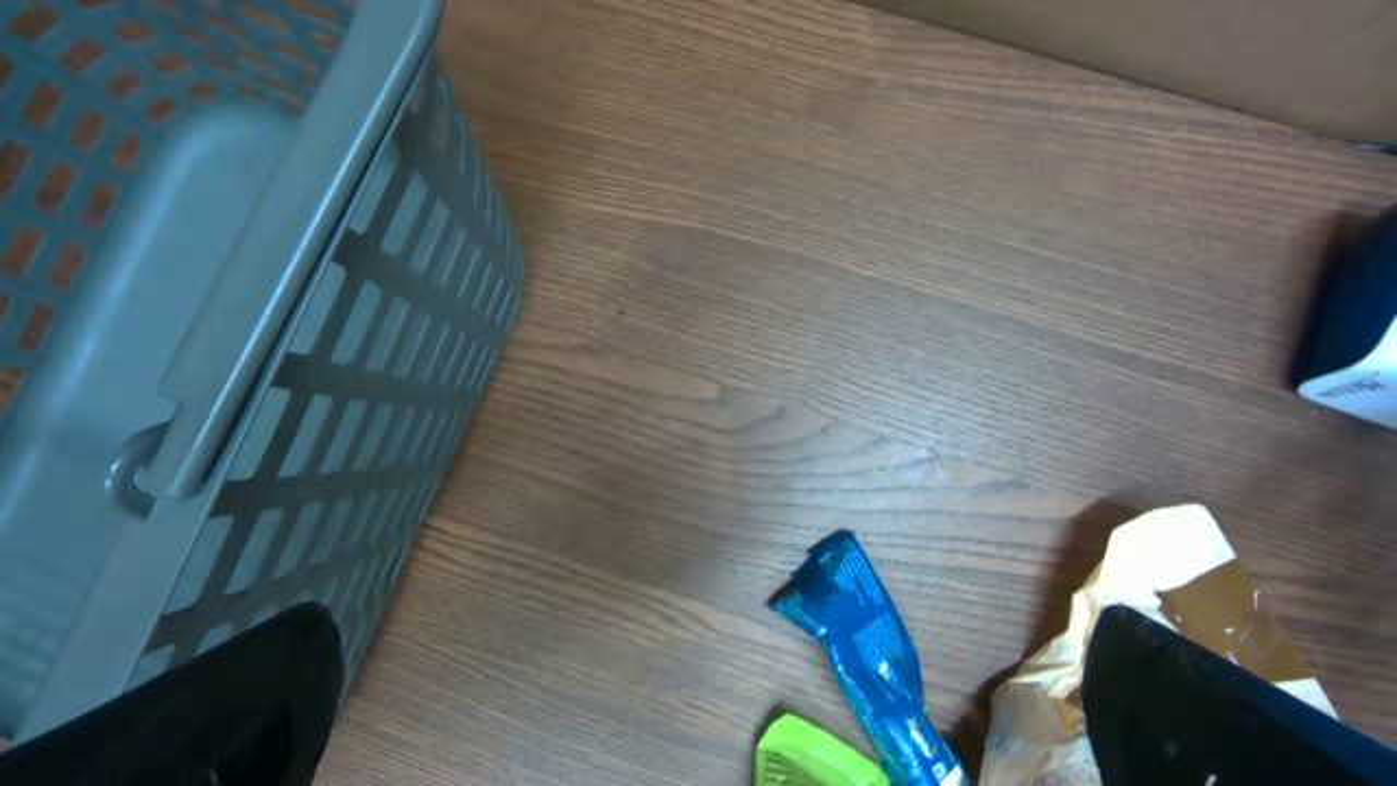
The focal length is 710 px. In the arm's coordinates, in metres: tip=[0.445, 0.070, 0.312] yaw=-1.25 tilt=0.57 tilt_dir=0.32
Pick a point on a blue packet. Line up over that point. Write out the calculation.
Blue packet: at (832, 599)
Where the gripper would land: (696, 518)
Gap right in the picture ~ 0.073 m
Gap up in the picture ~ -0.040 m
Picture right, in the arm's axes = (cos(yaw), sin(yaw)) = (cos(-1.25), sin(-1.25)) = (0.315, -0.949)
Picture up, in the arm's axes = (-sin(yaw), cos(yaw)) = (0.949, 0.315)
Move = gap right * picture right + gap up * picture up = 0.073 * (0.315, -0.949) + (-0.040) * (0.949, 0.315) = (-0.015, -0.082) m
New position = tip + move = (0.445, 0.070) + (-0.015, -0.082) = (0.430, -0.012) m
Length of the move = sqrt((-0.015)**2 + (-0.082)**2) = 0.083 m
Lined up to begin with (within 0.02 m)? 0.083 >= 0.02, so no
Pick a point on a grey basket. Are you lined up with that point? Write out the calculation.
Grey basket: at (265, 265)
Where the gripper would land: (696, 518)
Gap right in the picture ~ -0.089 m
Gap up in the picture ~ 0.064 m
Picture right, in the arm's axes = (cos(yaw), sin(yaw)) = (cos(-1.25), sin(-1.25)) = (0.315, -0.949)
Picture up, in the arm's axes = (-sin(yaw), cos(yaw)) = (0.949, 0.315)
Move = gap right * picture right + gap up * picture up = -0.089 * (0.315, -0.949) + 0.064 * (0.949, 0.315) = (0.033, 0.105) m
New position = tip + move = (0.445, 0.070) + (0.033, 0.105) = (0.478, 0.175) m
Length of the move = sqrt(0.033**2 + 0.105**2) = 0.110 m
Lined up (within 0.02 m)? 0.110 >= 0.02, so no
